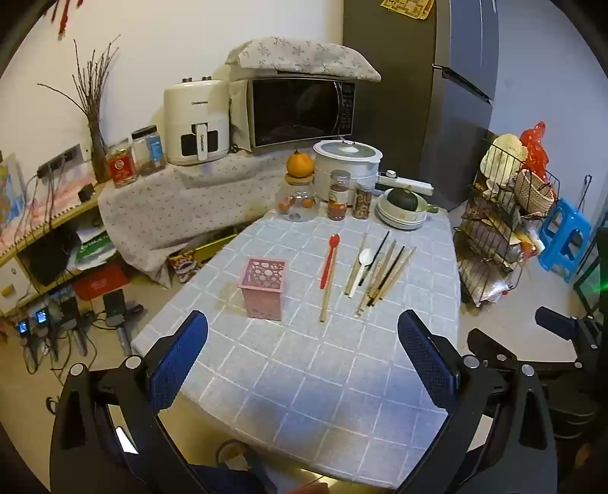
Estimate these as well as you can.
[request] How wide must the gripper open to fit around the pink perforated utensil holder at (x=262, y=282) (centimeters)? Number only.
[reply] 7.7
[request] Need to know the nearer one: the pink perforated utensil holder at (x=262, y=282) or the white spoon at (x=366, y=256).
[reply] pink perforated utensil holder
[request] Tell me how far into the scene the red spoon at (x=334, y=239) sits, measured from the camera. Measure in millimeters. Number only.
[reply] 640
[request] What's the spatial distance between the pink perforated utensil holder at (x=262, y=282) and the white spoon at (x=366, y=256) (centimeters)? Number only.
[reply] 28.7
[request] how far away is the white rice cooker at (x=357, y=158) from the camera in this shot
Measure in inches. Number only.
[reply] 26.0
